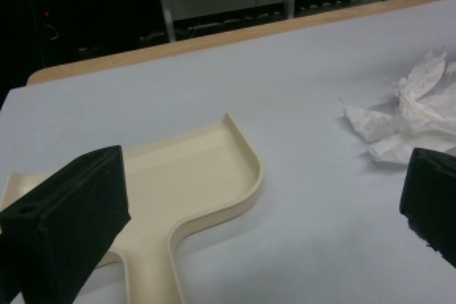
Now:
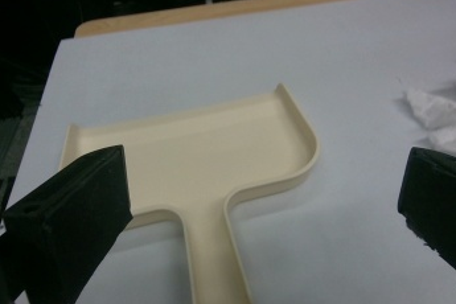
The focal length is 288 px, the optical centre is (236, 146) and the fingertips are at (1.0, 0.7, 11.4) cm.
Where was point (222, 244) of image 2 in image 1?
[164, 283]
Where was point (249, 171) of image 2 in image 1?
[196, 201]
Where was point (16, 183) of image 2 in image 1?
out of view
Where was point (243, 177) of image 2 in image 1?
[190, 209]
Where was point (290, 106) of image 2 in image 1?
[236, 134]
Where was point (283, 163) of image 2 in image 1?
[230, 189]
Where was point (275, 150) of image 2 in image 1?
[222, 177]
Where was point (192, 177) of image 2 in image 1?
[137, 215]
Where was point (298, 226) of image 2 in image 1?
[246, 253]
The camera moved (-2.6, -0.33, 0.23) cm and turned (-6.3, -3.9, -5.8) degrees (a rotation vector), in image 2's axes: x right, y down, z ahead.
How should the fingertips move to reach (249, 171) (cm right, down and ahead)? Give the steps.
Same point in image 1: (196, 201)
Lens distortion: small
With the camera's turn undone = (196, 201) rotated by (6.3, 3.9, 5.8) degrees = (213, 165)
Parallax in x = 213 - 249 = -36 px
Pixels from centre = 213 - 236 = -23 px
Depth = (focal length * move right - pixels from centre * move ahead) / parallax = (288 * (-2.6) - (-23) * 0.23) / (-36) = (-748.8 - (-5.29)) / (-36) = -743.51 / (-36) = 20.7 cm
Right of the camera = (x - centre x) * depth / focal length = (249 - 236) * 20.7 / 288 = 0.9 cm
Down from the camera = (y - centre y) * depth / focal length = (171 - 146) * 20.7 / 288 = 1.8 cm
Offset = (right, down, depth) - fingertips = (0.9, 1.8, 20.7) - (1.0, 0.7, 11.4) = (-0.1, 1.1, 9.3) cm
If I closed now, would that point be between the fingertips? no
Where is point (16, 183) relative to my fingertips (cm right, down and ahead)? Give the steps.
Same point in image 1: out of view, so can't triangulate
Estimated depth ~ 20.8 cm
Right of the camera ~ -16.1 cm
Down from the camera ~ 2.6 cm
Offset = (right, down, depth) - fingertips = (-16.1, 2.6, 20.8) - (1.0, 0.7, 11.4) = (-17.1, 1.9, 9.4) cm
If I closed now, would that point be between the fingertips? no
